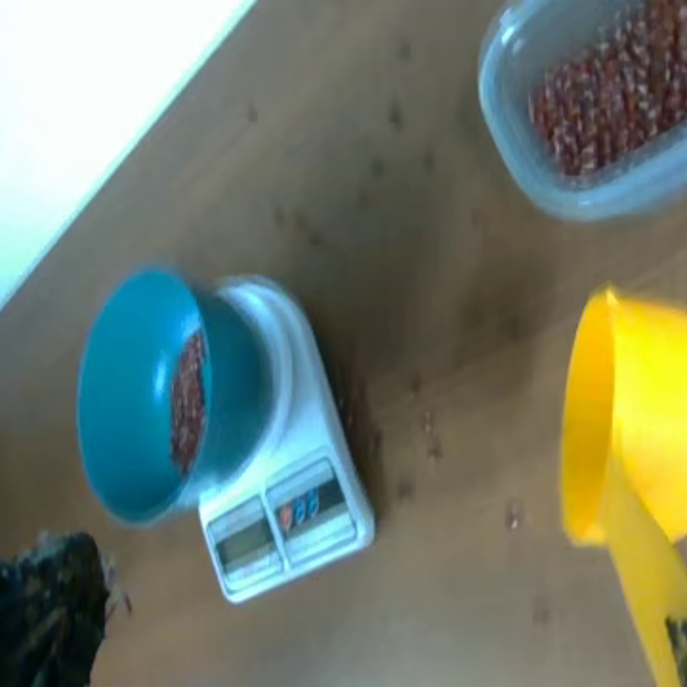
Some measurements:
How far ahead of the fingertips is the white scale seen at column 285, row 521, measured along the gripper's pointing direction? 268 mm from the fingertips.
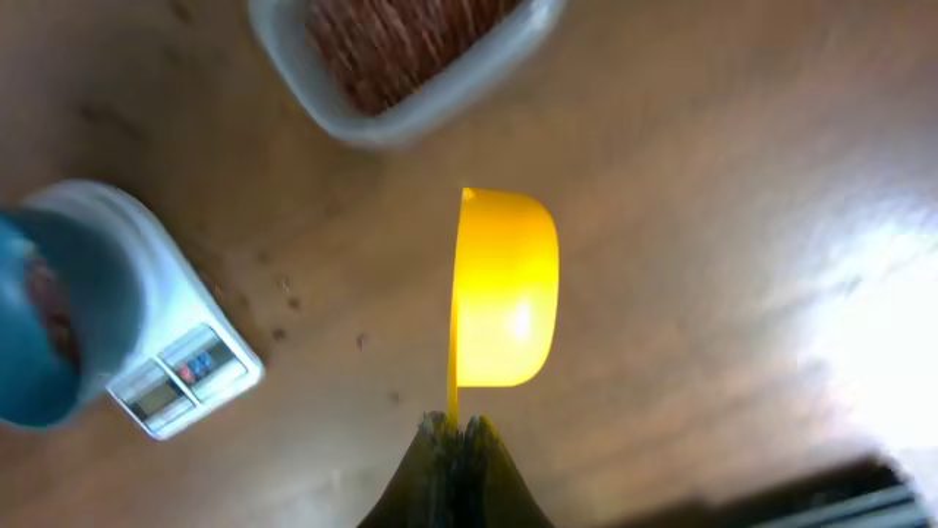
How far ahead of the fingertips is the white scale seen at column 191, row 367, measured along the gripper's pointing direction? 260 mm from the fingertips.
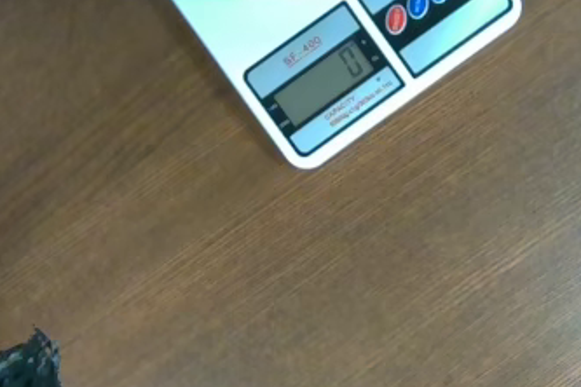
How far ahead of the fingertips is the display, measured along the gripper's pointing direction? 226 mm from the fingertips.
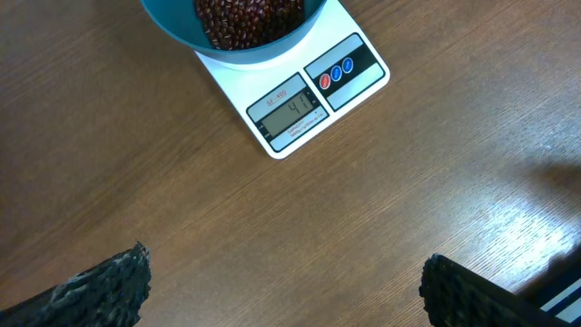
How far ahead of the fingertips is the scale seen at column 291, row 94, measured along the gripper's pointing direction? 233 mm from the fingertips.
